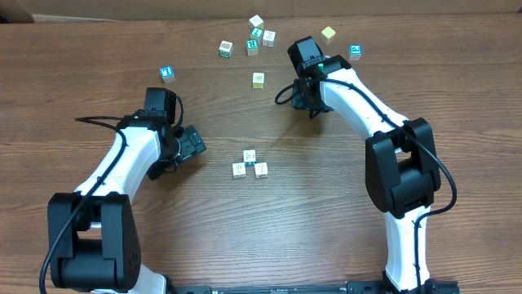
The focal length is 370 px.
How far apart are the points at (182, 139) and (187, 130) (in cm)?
3.9
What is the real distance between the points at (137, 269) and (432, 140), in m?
0.446
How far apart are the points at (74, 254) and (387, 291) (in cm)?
54.7
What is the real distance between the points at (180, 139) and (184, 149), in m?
0.024
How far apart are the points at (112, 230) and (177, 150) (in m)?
0.344
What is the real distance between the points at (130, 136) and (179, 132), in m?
0.233
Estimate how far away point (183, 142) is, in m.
0.812
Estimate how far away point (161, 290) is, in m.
0.662
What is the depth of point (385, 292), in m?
0.708
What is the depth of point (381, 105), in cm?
58.4
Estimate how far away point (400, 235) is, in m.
0.600
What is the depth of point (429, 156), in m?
0.539
